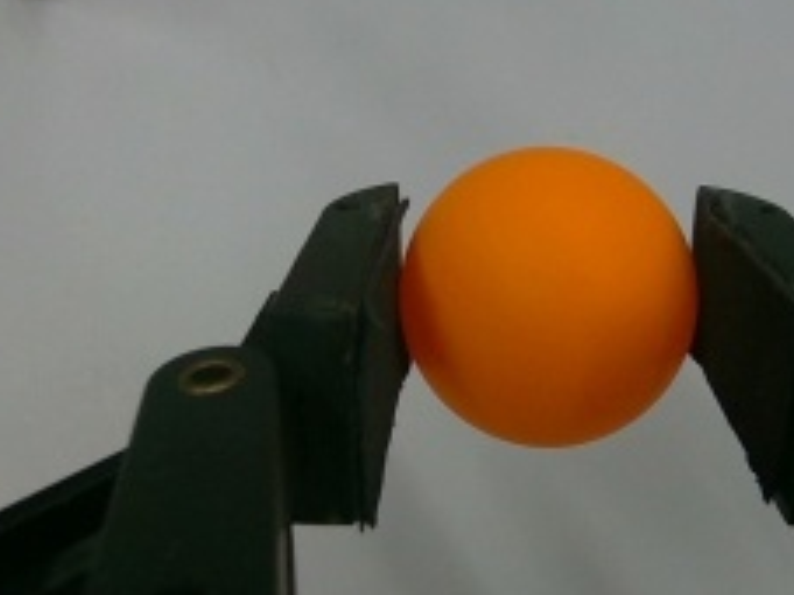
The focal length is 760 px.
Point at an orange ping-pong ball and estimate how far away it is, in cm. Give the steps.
Location: (543, 281)
Endpoints: (547, 148), (547, 446)
Span in the image = 446 − 148 = 298 px
Actual span ≈ 3.4 cm
Depth = focal length × actual span / span in the image = 760 × 3.4 / 298 = 8.7 cm
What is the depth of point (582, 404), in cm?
8.3
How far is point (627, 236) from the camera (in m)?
0.08
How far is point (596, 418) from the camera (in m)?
0.09
